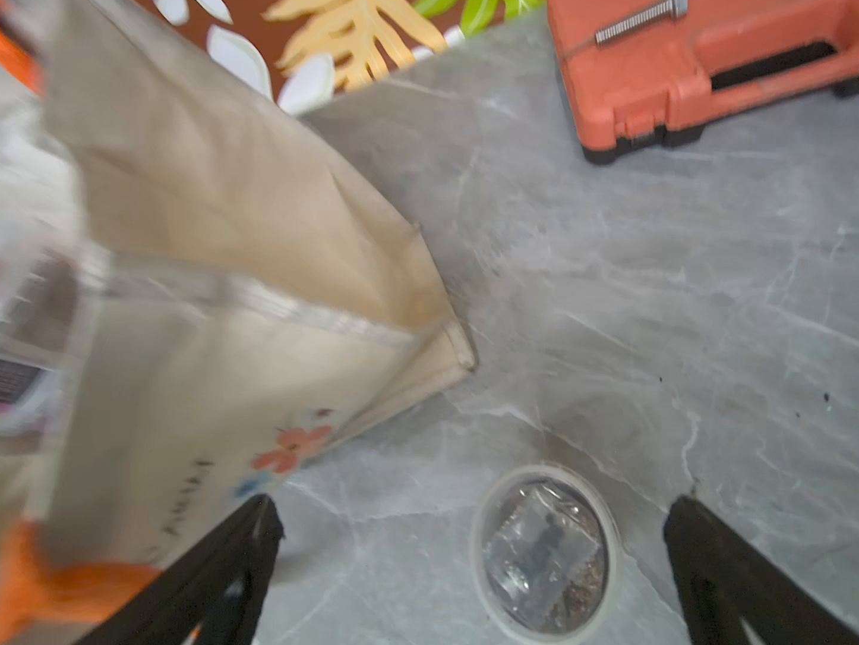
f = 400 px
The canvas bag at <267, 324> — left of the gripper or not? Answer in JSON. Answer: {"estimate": true}
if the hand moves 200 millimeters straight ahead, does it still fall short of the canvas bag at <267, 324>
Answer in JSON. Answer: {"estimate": false}
